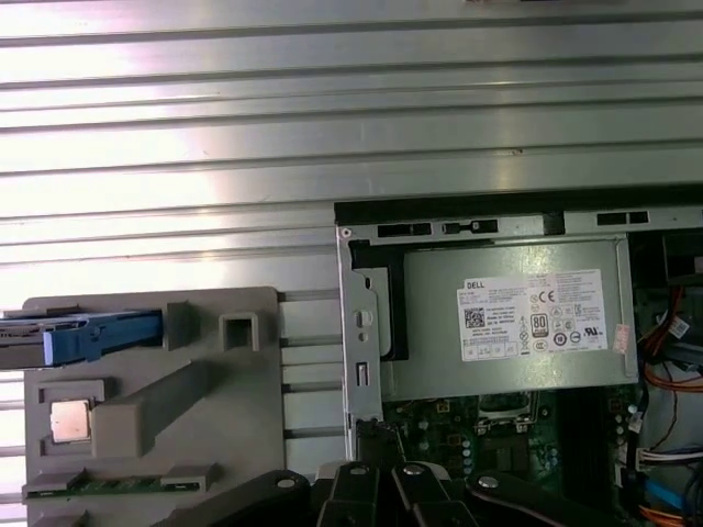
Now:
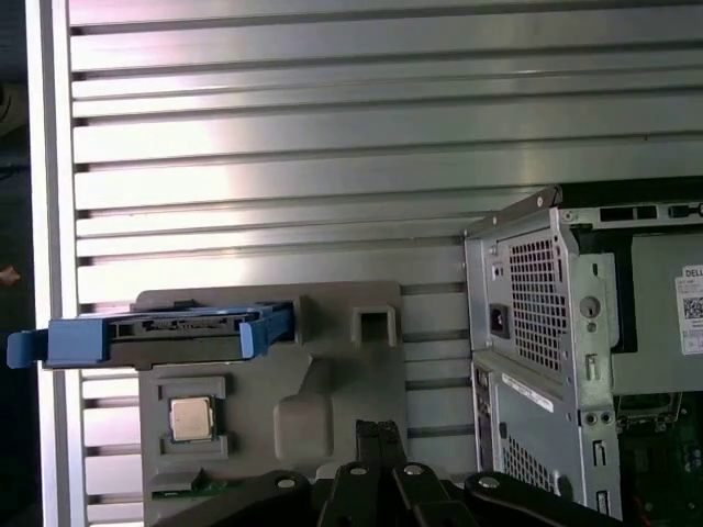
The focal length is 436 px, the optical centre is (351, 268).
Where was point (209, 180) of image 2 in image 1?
[96, 191]
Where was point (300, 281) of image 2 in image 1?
[186, 288]
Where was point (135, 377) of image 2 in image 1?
[21, 380]
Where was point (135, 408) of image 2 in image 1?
[21, 411]
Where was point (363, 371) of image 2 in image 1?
[240, 375]
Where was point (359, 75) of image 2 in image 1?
[241, 90]
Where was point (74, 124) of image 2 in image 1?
out of view
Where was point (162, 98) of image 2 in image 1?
[51, 111]
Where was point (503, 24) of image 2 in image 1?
[381, 41]
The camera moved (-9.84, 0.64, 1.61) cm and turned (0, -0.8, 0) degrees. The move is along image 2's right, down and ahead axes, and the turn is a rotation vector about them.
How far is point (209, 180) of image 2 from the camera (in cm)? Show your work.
Same point in image 1: (96, 191)
Lens distortion: small
Corrected for the turn = (96, 191) rotated by (0, 0.8, 0) degrees = (104, 192)
Disparity in x = 104 − 209 = -105 px
Pixels from centre = 104 − 351 = -247 px
Depth = (focal length × move right − pixels from centre × move ahead) / disparity = (436 × (-9.84) − (-247) × 1.61) / (-105) = (-4290.24 − (-397.67)) / (-105) = -3892.57 / (-105) = 37.1 cm
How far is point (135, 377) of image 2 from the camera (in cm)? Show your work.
Same point in image 1: (21, 380)
Lens distortion: small
Corrected for the turn = (21, 380) rotated by (0, 0.8, 0) degrees = (30, 379)
Disparity in x = 30 − 135 = -105 px
Pixels from centre = 30 − 351 = -321 px
Depth = (focal length × move right − pixels from centre × move ahead) / disparity = (436 × (-9.84) − (-321) × 1.61) / (-105) = (-4290.24 − (-516.81)) / (-105) = -3773.43 / (-105) = 35.9 cm
